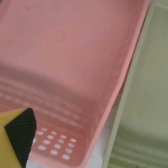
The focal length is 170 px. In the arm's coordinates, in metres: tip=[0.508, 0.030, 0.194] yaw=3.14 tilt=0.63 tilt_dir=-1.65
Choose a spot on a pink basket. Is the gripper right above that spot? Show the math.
Pink basket: pixel (52, 38)
Spot straight below the gripper: (102, 100)
Gap right in the picture ≈ -0.080 m
Gap up in the picture ≈ 0.092 m
Picture right, in the arm's axes = (cos(yaw), sin(yaw)) = (cos(3.14), sin(3.14)) = (-1.000, 0.002)
Picture up, in the arm's axes = (-sin(yaw), cos(yaw)) = (-0.002, -1.000)
Move = gap right × picture right + gap up × picture up = -0.080 × (-1.000, 0.002) + 0.092 × (-0.002, -1.000) = (0.080, -0.092) m
Target = tip + move = (0.508, 0.030) + (0.080, -0.092) = (0.588, -0.062) m
Distance to move = √(0.080² + (-0.092)²) = 0.122 m
Lined up (within 0.02 m)? 0.122 ≥ 0.02, so no
